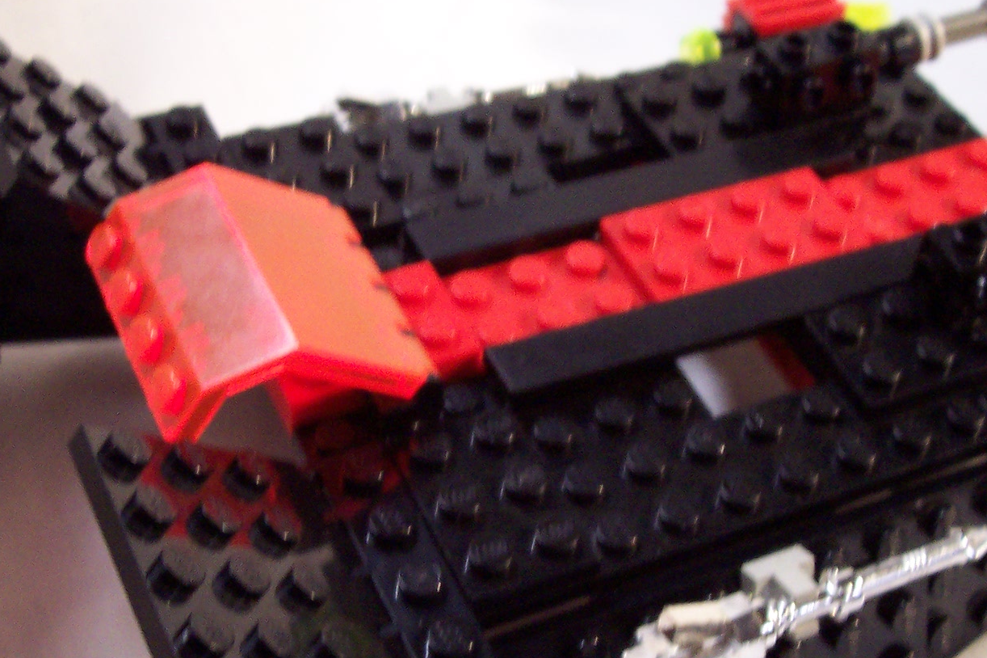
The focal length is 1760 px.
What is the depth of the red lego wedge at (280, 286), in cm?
19.5
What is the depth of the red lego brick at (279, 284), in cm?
19.5
